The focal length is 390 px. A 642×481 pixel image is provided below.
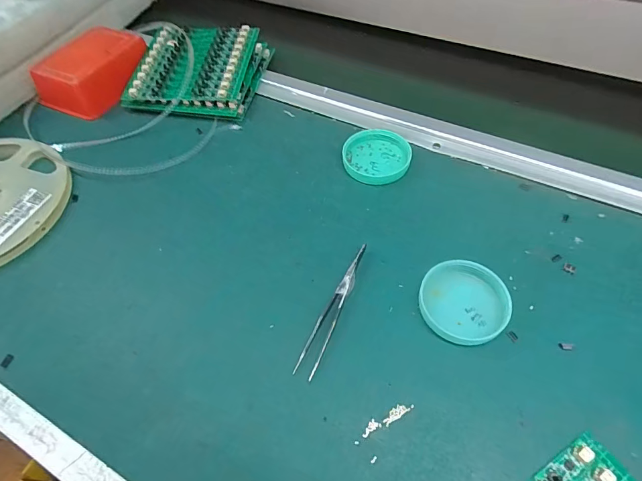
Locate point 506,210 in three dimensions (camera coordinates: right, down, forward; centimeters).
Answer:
(17.0, -2.7, 35.3)

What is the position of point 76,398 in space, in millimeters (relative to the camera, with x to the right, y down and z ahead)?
(-170, 109, 268)

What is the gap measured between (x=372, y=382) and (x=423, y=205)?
0.560ft

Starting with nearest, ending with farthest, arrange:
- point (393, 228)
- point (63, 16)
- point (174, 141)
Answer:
1. point (393, 228)
2. point (174, 141)
3. point (63, 16)

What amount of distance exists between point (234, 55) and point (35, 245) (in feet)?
0.978

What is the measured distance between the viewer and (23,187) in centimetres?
38.8

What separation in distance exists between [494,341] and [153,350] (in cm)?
25.1

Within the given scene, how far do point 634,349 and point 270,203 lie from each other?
309 millimetres

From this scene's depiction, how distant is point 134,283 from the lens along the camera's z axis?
325mm

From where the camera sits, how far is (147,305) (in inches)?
12.36

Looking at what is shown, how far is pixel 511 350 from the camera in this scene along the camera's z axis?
0.906 feet

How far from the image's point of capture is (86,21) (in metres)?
0.523

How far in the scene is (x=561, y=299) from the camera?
0.981 ft

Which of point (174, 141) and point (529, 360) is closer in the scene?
point (529, 360)

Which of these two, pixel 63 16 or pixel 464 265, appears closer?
pixel 464 265

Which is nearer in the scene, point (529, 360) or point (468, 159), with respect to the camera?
point (529, 360)

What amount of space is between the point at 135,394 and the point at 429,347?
211mm

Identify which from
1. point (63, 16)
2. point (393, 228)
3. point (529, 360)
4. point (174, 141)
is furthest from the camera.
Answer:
point (63, 16)

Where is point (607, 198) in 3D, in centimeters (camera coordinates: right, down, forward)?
(26.2, -3.8, 35.3)

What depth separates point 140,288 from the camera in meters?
0.322

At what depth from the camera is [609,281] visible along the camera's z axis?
1.003 ft

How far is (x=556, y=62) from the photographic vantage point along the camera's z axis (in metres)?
0.475

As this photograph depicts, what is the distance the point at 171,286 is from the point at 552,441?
0.295m
